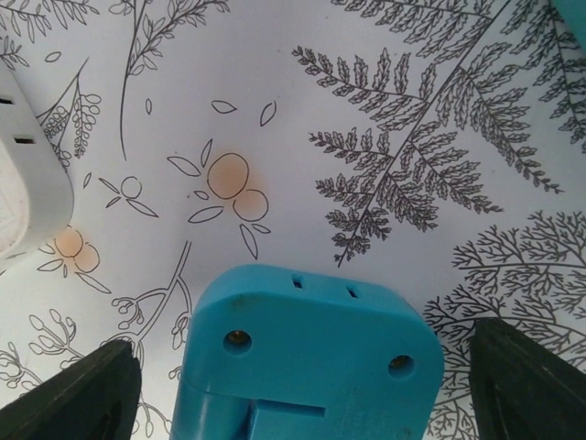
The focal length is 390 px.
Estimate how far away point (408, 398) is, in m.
0.085
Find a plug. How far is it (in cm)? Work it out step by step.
Location: (313, 359)
Edge pixels: (185, 352), (441, 352)
Size in pixels = 441 - 185 = 256 px
Physical size ~ 5.4 cm
Depth = focal length * physical size / size in pixels = 390 * 5.4 / 256 = 8.2 cm
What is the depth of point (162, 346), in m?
0.120
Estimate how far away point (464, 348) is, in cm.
9.8
